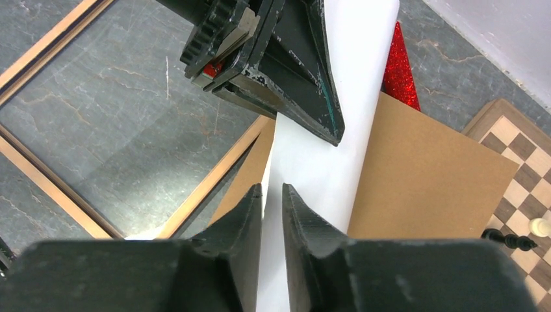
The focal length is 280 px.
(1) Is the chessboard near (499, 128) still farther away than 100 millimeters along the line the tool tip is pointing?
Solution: Yes
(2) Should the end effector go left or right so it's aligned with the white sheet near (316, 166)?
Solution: Right
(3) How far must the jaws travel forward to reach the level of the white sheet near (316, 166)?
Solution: 3.0 centimeters
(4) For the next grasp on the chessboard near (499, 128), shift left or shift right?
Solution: Right
